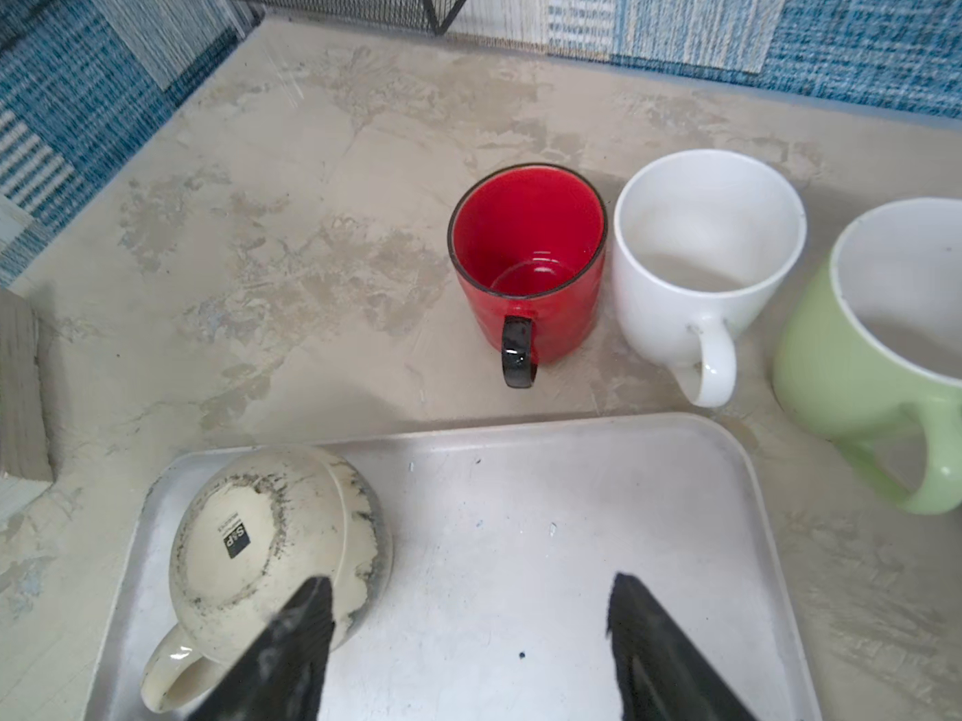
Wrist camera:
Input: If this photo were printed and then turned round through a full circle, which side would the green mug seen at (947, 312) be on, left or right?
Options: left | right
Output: right
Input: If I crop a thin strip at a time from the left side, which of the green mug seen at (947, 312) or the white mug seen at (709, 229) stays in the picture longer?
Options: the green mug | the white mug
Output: the green mug
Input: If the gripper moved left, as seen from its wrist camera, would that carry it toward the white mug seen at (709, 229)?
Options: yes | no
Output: no
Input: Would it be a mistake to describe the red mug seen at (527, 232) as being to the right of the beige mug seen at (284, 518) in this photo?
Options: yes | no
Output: no
